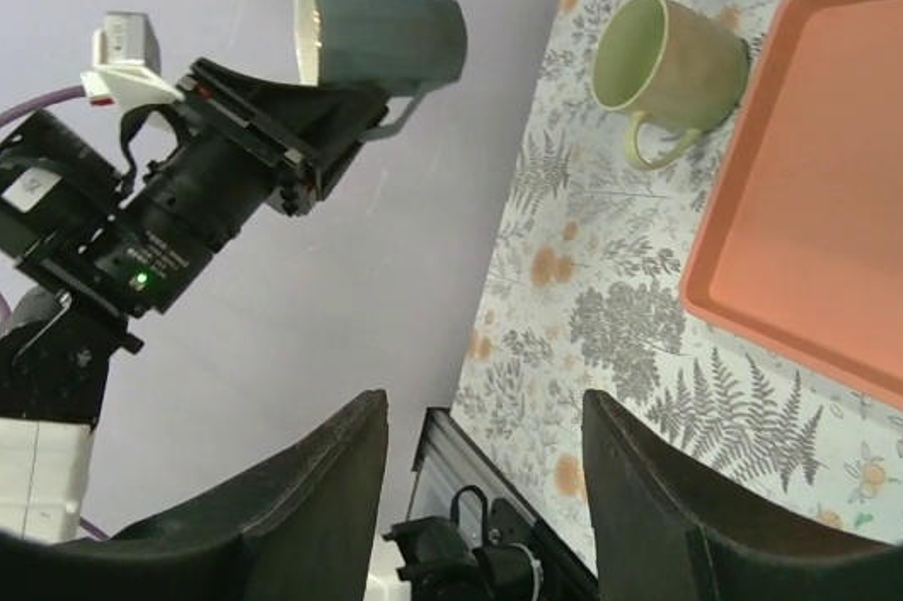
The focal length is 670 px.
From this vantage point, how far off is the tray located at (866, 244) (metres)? 0.383 m
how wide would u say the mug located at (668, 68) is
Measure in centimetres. 11.2 cm
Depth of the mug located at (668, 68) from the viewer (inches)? 18.2 in
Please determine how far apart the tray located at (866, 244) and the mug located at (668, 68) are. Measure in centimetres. 17.8 cm
